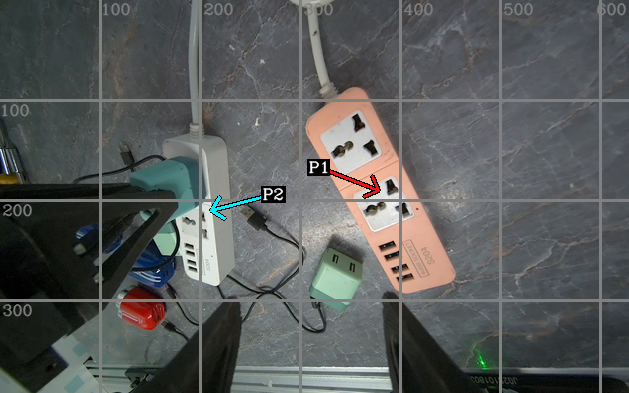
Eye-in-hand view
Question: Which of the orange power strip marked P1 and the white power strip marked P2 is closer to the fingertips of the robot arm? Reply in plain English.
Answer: The hand is nearer to either the orange power strip marked P1 or the white power strip marked P2, and that one is the orange power strip.

